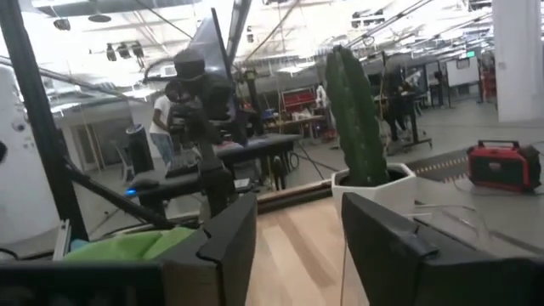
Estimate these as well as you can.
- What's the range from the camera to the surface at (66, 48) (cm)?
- approx. 384.8 cm
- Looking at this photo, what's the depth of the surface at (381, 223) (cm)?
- approx. 7.7 cm
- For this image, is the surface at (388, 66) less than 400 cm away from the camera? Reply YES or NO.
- NO
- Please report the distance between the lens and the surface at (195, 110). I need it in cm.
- approx. 50.5 cm
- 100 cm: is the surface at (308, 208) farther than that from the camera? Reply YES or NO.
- NO
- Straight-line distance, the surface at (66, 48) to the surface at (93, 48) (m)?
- approx. 0.323 m
